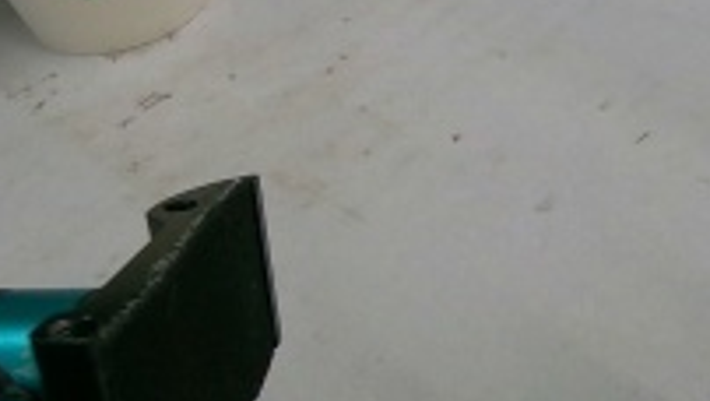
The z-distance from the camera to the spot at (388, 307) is 15.3 centimeters.
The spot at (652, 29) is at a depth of 20.5 centimeters.
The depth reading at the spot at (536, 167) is 17.4 centimeters.
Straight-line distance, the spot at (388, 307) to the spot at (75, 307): 8.2 centimeters.
